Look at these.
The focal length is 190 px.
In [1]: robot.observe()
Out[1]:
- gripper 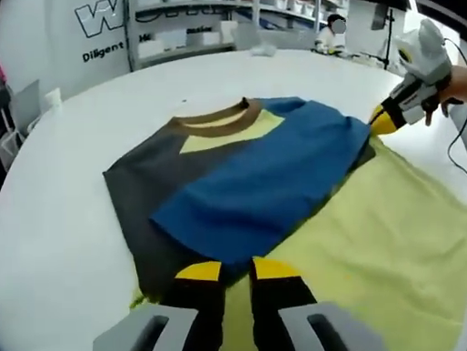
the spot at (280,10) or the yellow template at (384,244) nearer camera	The yellow template at (384,244).
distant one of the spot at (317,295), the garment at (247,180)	The garment at (247,180).
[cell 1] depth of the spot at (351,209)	15.2cm.
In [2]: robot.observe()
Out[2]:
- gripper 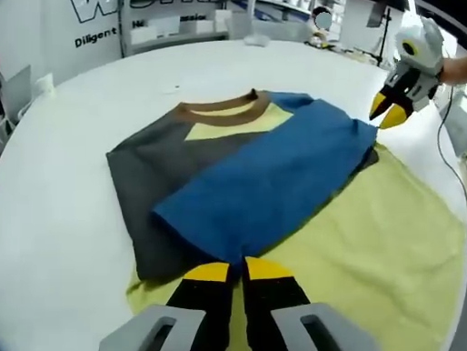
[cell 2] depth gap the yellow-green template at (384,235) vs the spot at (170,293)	3.2cm.
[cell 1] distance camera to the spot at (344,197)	16.2cm.
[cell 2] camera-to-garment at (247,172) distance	17.3cm.
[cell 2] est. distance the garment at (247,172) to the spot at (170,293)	11.8cm.
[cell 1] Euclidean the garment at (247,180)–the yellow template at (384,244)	13.9cm.
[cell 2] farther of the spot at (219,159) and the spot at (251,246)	The spot at (219,159).
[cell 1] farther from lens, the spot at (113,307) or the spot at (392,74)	The spot at (392,74).
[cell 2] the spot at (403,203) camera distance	16.1cm.
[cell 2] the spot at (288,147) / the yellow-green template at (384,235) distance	13.9cm.
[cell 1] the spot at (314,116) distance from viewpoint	25.6cm.
